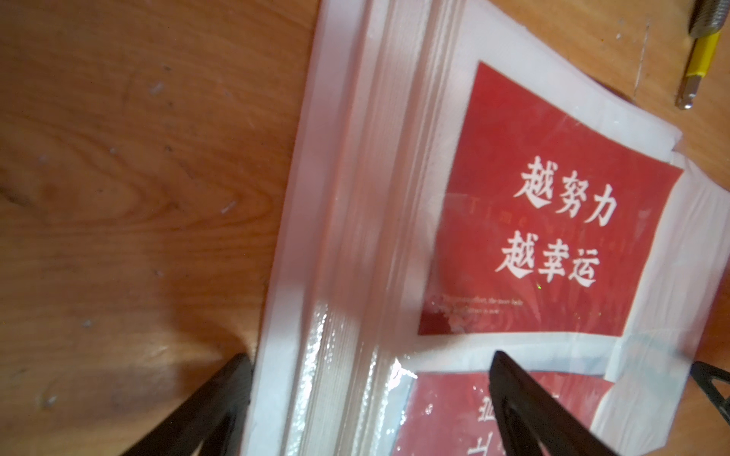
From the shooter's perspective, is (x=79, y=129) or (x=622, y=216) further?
(x=622, y=216)

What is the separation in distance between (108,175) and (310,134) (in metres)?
0.058

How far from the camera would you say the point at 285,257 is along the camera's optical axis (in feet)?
0.304

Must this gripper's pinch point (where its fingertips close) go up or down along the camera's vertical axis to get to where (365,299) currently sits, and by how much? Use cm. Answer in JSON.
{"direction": "up", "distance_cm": 2.1}

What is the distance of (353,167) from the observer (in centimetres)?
9.6

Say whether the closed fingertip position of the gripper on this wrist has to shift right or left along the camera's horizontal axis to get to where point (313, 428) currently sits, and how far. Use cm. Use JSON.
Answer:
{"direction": "left", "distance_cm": 2.2}

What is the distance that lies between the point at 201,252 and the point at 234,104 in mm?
45

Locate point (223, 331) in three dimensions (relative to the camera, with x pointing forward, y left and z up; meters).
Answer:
(0.089, 0.050, -0.036)

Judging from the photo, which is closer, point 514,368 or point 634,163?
point 514,368

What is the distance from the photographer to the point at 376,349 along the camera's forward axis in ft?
0.350

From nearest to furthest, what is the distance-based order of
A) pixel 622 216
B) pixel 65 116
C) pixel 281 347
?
1. pixel 65 116
2. pixel 281 347
3. pixel 622 216

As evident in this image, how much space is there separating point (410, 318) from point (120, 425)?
0.345 ft

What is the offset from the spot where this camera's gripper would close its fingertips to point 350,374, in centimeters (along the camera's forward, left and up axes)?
(1.2, 0.7, -0.9)

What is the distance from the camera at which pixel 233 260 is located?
8.7 cm

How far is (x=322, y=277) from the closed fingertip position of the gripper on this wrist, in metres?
0.035

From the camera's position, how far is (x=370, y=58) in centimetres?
9.2

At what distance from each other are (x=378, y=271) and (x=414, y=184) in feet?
0.120

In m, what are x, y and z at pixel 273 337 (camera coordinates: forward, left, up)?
(0.095, 0.034, -0.040)

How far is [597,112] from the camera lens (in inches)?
5.19

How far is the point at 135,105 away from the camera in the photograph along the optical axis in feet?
0.233

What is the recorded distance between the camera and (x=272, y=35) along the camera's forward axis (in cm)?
8.0

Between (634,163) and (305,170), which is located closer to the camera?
(305,170)

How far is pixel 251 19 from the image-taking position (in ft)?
0.254

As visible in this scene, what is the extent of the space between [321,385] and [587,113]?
0.571 feet

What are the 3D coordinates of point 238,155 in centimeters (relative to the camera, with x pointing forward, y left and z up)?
(8.2, 4.1, 2.0)

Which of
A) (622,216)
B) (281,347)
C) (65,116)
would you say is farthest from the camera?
(622,216)

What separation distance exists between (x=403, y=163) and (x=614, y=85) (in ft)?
0.438
